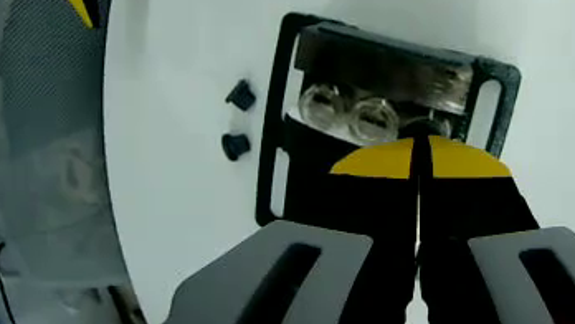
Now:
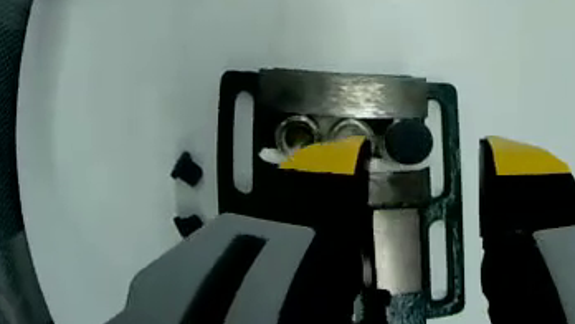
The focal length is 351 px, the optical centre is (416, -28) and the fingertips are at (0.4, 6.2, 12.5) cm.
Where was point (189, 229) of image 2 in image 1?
[236, 148]
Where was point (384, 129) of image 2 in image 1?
[413, 117]
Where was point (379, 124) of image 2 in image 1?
[406, 107]
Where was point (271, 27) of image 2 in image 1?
out of view
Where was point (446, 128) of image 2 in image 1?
[498, 113]
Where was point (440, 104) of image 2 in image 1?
[500, 85]
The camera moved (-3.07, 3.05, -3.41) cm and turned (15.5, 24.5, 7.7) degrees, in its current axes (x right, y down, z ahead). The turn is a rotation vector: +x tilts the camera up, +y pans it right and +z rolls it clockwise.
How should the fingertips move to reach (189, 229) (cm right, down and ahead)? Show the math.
In image 1: (236, 148)
Lens distortion: too large to triangulate
Depth ≈ 11.9 cm
Right of the camera ≈ -12.1 cm
Down from the camera ≈ 13.7 cm
Offset = (right, down, depth) − fingertips = (-12.1, 13.7, 11.9) − (0.4, 6.2, 12.5) = (-12.5, 7.5, -0.6) cm
If I closed now, would that point be between the fingertips? no
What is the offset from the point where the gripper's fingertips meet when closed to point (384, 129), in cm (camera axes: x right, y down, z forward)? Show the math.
In image 1: (413, 117)
Lens distortion: noticeable, but triangulation still works here
Without the rotation = (413, 117) rotated by (-15.5, -24.5, -7.7) degrees = (270, 280)
Disparity in y = 280 − 129 = 151 px
Pixels from centre = 280 − (-28) = 308 px
Depth = (focal length × move down − pixels from centre × move ahead) / disparity = (351 × 3.05 − 308 × (-3.41)) / 151 = (1070.55 − (-1050.28)) / 151 = 2120.83 / 151 = 14.0 cm
Right of the camera ≈ -1.4 cm
Down from the camera ≈ 6.8 cm
Offset = (right, down, depth) − fingertips = (-1.4, 6.8, 14.0) − (0.4, 6.2, 12.5) = (-1.8, 0.6, 1.5) cm
If I closed now, would that point be between the fingertips? maybe
